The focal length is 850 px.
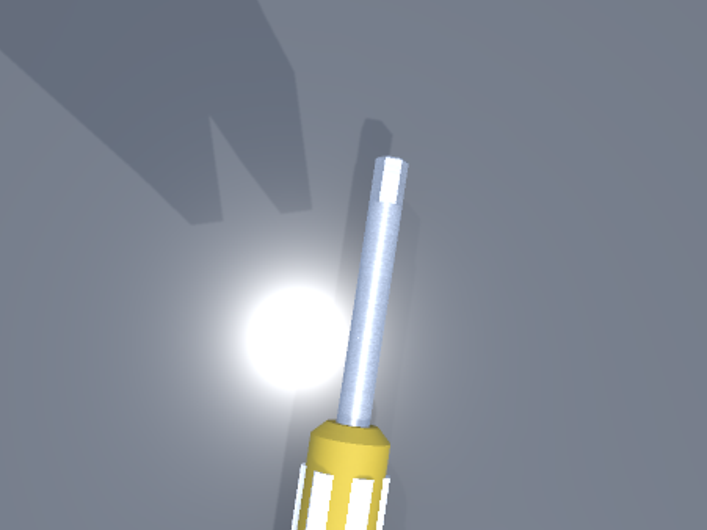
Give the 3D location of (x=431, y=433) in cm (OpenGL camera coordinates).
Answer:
(1.8, -3.9, -19.2)

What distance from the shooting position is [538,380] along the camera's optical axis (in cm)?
19.5

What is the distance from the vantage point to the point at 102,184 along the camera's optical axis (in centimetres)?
19.0

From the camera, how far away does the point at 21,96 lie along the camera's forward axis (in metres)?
0.190

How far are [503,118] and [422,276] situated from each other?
0.042 m

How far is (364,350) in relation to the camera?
0.588 feet

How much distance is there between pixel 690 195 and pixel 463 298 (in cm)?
6.0

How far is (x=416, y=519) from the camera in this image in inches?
7.50

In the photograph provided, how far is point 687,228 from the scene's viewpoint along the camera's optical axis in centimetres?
20.0

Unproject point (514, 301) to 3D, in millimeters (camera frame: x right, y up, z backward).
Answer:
(37, -9, -195)

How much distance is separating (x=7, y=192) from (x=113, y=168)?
0.023 metres

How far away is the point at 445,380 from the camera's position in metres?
0.193

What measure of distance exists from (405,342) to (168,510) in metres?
0.064

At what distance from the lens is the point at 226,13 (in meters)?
0.194

